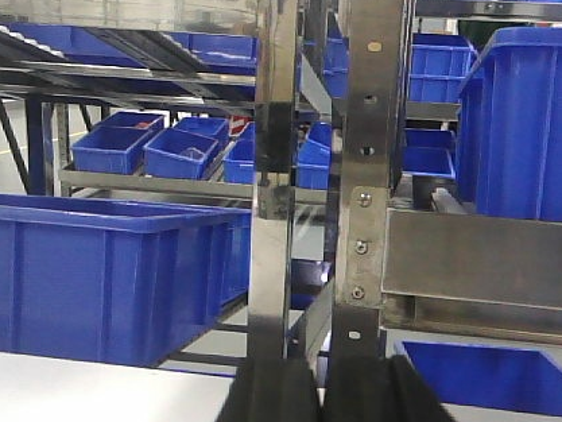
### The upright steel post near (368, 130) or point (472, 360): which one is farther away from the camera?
point (472, 360)

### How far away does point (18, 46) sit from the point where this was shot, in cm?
99.2

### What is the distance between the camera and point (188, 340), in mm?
868

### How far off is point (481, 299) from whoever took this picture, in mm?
526

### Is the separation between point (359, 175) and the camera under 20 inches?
No.

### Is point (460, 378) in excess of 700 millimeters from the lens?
Yes.

